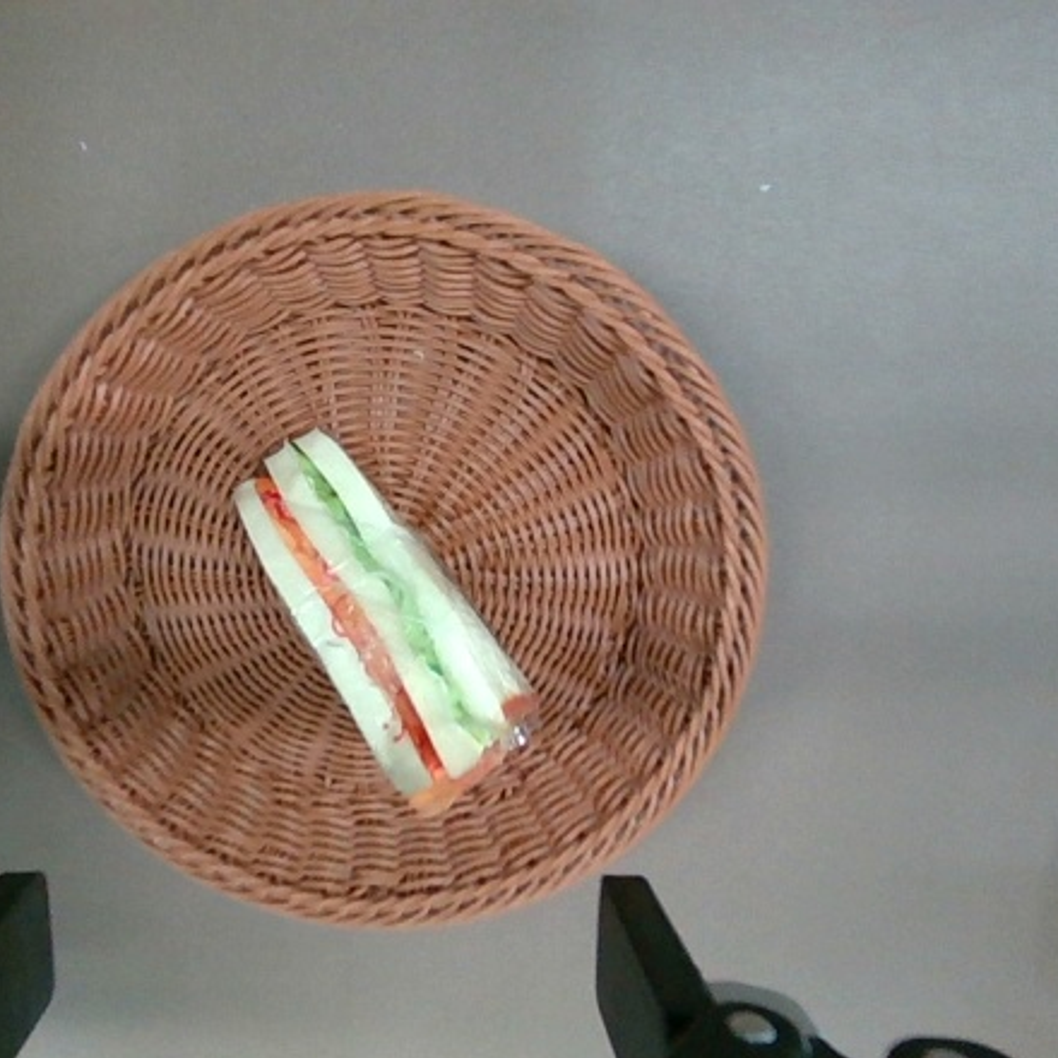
If a lid made to fit the sandwich were put over the woven basket @ (520, 397), would it be too small?
Answer: yes
If both were moved onto an empty tray, which would take up more of its surface, the woven basket @ (520, 397) or the sandwich?
Answer: the woven basket
